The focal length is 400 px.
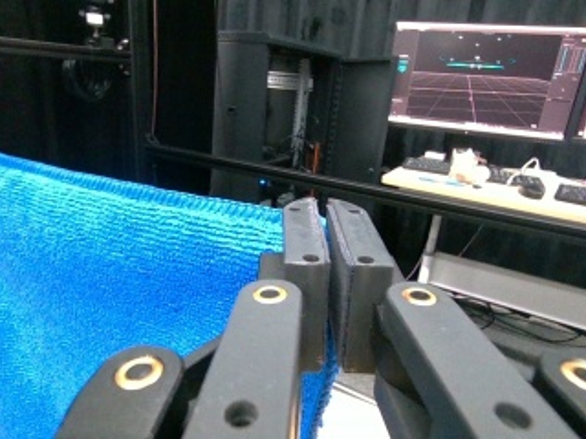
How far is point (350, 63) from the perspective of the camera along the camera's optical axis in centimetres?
177.2

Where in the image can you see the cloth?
(66, 282)

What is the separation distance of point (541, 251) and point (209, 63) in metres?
1.587

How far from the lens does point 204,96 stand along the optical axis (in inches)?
54.14

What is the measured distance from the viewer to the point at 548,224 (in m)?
0.897

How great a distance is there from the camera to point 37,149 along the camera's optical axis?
4.097ft

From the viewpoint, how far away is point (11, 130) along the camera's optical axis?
1.169 metres

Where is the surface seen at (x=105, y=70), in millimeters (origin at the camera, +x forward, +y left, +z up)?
(1340, 638, 508)

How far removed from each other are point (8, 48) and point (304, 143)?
134.8 centimetres

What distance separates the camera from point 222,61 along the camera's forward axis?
4.976 ft

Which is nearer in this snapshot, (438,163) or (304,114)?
(438,163)

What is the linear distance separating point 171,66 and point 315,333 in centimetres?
148.0

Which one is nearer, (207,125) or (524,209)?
(524,209)

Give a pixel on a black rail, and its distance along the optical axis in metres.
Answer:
[412,196], 1.024 metres

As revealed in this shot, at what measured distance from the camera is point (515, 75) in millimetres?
1324

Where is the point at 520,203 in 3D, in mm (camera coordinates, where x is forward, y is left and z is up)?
(1050, -601, 41)

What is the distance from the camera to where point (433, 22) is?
4.509 feet

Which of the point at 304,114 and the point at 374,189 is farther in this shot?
the point at 304,114

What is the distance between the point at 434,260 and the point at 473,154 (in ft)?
1.837
